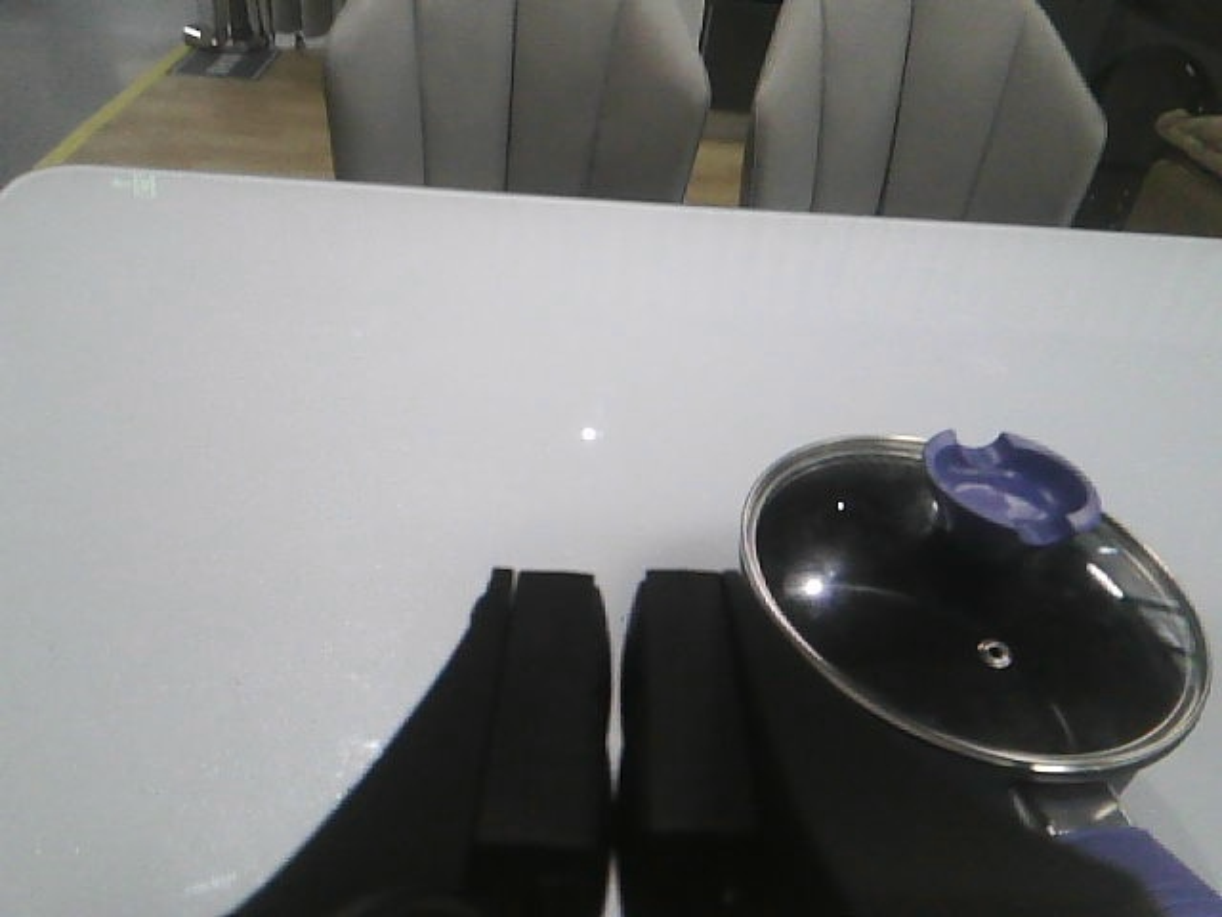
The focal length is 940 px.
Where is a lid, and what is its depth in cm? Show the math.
Pixel: (961, 587)
Edge pixels: (836, 441), (1120, 766)
Span in pixels = sqrt((1120 - 836)^2 + (766 - 441)^2) = 432 px
Actual span: about 16.8 cm
Depth = focal length * actual span / span in pixels = 940 * 16.8 / 432 = 36.6 cm
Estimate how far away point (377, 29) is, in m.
1.047
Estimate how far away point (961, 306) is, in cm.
75.9
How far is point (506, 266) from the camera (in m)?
0.731
